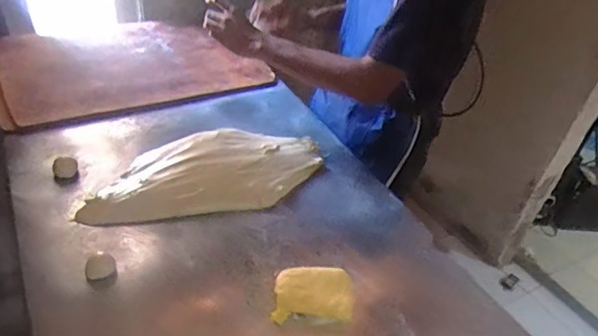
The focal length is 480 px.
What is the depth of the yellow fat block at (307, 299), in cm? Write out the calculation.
Endpoints: (275, 295), (354, 295)
True span: about 11.5 cm
Apparent span = 354 - 275 = 79 px
Depth = focal length * true span / apparent span = 480 * 11.5 / 79 = 69.9 cm
